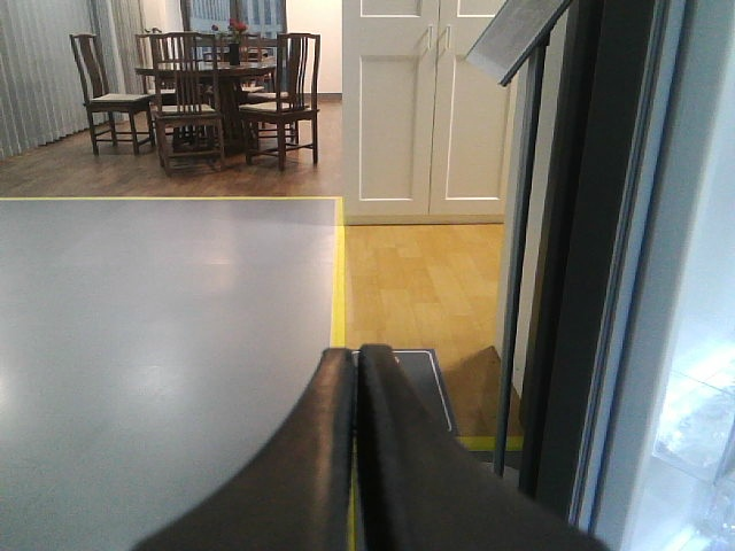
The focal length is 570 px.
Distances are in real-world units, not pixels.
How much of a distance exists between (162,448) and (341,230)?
5.598ft

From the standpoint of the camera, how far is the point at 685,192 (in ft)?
1.316

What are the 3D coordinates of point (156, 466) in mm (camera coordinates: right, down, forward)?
(-474, 514, 1383)

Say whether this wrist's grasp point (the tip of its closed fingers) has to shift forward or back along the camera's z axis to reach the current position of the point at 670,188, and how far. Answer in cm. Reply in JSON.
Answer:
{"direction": "forward", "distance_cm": 28.5}

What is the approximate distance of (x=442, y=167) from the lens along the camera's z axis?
329.4cm

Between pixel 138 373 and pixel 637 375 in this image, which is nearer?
pixel 637 375

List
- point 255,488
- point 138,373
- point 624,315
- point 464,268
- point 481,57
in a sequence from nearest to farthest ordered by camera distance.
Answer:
point 255,488, point 624,315, point 481,57, point 138,373, point 464,268

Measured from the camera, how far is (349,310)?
221.5 cm

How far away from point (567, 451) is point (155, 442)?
48.39 inches

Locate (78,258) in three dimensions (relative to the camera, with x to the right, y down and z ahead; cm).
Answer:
(-125.6, 1.1, 260.4)

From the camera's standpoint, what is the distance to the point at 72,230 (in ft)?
9.705

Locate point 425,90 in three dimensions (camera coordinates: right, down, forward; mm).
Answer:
(412, -923, 3108)

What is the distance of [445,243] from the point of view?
115.62 inches

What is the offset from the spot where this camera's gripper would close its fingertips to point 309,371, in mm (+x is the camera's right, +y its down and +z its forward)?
(-130, 328, 1624)

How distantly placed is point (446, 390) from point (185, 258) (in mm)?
1414

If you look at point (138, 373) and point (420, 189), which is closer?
point (138, 373)

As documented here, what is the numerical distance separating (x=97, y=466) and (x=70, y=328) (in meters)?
0.777

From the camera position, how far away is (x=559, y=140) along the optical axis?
0.486m

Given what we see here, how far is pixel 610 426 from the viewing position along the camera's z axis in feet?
1.570

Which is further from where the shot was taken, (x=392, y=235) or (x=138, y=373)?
(x=392, y=235)

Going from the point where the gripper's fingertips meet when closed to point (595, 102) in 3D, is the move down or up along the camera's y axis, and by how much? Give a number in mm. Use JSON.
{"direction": "up", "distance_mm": 144}

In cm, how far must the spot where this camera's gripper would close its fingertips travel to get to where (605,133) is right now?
37.0

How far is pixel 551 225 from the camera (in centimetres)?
50.2

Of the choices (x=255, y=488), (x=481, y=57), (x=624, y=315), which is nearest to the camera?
(x=255, y=488)

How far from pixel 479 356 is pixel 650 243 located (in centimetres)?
155.8

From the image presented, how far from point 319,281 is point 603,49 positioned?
198.3cm

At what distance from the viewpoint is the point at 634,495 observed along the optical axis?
0.487 meters
